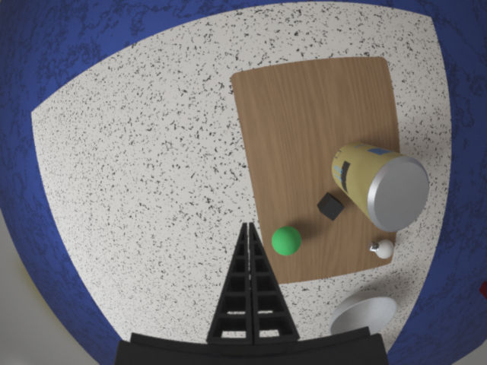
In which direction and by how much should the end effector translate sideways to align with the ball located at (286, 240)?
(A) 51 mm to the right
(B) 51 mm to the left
A
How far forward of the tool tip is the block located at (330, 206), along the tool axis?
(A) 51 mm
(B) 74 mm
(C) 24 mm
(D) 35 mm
B
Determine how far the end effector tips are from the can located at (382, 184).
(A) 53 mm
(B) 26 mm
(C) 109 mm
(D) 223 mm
C
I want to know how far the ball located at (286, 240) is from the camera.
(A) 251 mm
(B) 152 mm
A
